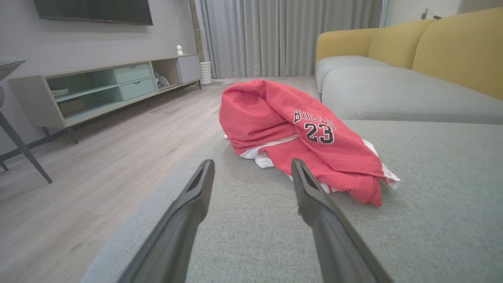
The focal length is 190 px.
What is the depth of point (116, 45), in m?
1.932
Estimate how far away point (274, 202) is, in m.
0.237
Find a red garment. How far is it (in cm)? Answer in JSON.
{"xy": [269, 112], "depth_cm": 27.1}
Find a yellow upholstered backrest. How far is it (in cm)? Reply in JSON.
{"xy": [460, 46], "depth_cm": 89.4}
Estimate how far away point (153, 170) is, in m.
1.024
